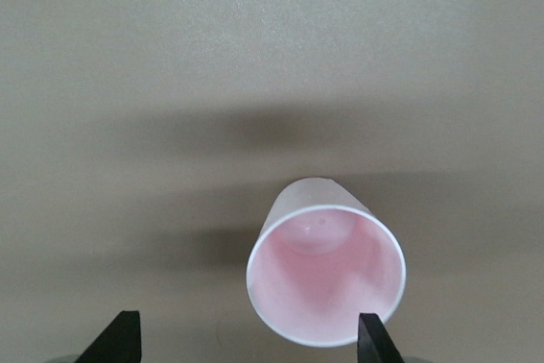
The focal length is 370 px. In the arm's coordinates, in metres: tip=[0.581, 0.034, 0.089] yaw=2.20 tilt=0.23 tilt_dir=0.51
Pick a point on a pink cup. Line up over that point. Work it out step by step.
Pink cup: pixel (325, 263)
Going straight down, the gripper lands at: (255, 290)
Offset right in the picture ≈ 0.043 m
Offset up in the picture ≈ -0.021 m (as if seen from straight overhead; perspective puts the point's pixel above the landing spot)
Picture right, in the arm's axes = (cos(yaw), sin(yaw)) = (cos(2.20), sin(2.20)) = (-0.589, 0.808)
Picture up, in the arm's axes = (-sin(yaw), cos(yaw)) = (-0.808, -0.589)
Move = offset right × picture right + offset up × picture up = 0.043 × (-0.589, 0.808) + (-0.021) × (-0.808, -0.589) = (-0.008, 0.047) m
Goal = tip + move = (0.581, 0.034) + (-0.008, 0.047) = (0.573, 0.081) m
Length of the move = √((-0.008)² + 0.047²) = 0.048 m
Lined up before moving (within 0.02 m)? 0.048 ≥ 0.02, so no
